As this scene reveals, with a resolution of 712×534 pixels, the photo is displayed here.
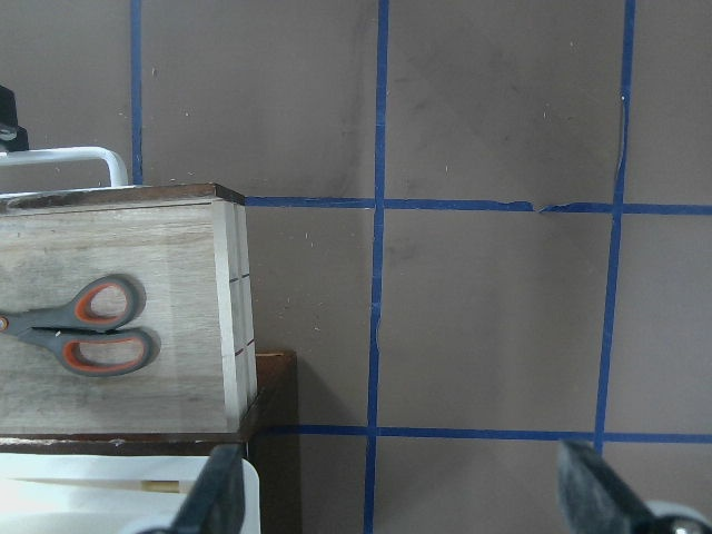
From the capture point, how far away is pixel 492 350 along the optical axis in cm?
53.2

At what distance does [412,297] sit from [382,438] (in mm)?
154

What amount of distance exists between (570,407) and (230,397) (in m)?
0.360

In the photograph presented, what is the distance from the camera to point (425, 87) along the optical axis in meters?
0.504

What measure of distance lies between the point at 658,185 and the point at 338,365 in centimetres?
36.7

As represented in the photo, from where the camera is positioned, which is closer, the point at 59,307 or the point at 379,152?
the point at 59,307

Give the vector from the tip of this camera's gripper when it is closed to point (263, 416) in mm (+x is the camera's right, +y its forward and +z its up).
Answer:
(-80, 211, -48)

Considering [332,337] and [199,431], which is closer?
[199,431]

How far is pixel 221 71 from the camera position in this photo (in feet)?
1.660

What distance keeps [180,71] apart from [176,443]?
1.173 feet

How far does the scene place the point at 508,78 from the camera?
1.645ft

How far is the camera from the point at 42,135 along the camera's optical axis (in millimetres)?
516

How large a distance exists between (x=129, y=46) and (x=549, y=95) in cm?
41.3

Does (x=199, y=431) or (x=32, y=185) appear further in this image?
(x=32, y=185)

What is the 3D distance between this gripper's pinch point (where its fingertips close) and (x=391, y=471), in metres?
0.419

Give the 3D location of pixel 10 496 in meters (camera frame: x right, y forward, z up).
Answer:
(-0.210, 0.310, -0.138)

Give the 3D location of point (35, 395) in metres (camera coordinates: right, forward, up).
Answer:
(-0.244, 0.389, -0.096)

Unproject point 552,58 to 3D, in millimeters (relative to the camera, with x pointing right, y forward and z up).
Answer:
(188, 499, 204)

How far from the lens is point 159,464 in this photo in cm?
32.1

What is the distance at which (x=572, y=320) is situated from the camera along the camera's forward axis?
52.7 cm

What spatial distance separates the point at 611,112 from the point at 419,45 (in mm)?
198

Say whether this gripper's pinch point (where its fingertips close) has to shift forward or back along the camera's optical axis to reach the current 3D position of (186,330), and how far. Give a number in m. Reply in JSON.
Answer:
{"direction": "forward", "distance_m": 0.215}

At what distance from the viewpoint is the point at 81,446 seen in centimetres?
33.0

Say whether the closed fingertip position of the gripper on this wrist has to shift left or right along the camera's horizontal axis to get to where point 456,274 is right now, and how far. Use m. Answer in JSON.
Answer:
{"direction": "right", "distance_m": 0.088}

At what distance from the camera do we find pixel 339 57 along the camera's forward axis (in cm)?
50.2
